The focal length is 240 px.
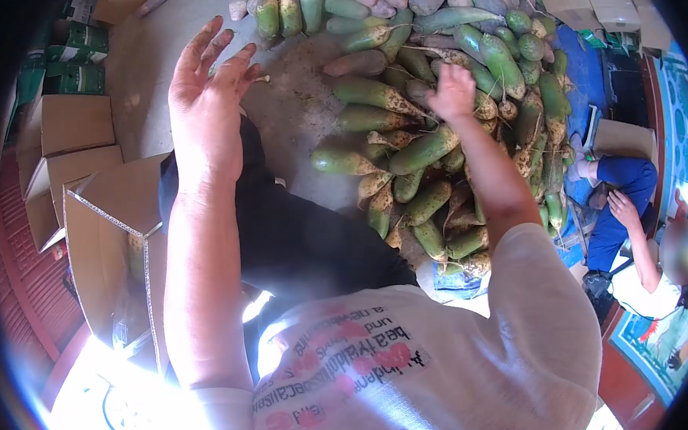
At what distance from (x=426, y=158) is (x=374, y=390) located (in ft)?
1.555

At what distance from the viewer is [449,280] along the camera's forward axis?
0.788 m

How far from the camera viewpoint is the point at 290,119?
579 mm

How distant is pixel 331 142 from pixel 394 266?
1.217 feet

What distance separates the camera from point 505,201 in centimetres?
27.0

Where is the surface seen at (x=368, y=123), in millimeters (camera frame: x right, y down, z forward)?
(57, -219, 545)

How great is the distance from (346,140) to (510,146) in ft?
1.504

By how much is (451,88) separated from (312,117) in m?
0.353

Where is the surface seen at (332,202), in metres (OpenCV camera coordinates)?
(-0.031, -0.035, 0.658)

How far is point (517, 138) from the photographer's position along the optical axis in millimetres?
485

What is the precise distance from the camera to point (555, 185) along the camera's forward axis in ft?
1.771

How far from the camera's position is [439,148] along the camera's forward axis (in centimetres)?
48.9

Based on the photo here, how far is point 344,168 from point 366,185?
0.072m

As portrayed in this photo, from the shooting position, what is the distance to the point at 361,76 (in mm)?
499

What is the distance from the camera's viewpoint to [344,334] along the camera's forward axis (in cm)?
19.9

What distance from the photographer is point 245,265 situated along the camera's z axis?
0.294 m

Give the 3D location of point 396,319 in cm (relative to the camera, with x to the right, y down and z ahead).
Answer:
(4.8, 9.7, 20.5)

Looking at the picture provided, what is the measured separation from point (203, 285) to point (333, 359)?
12.4 centimetres
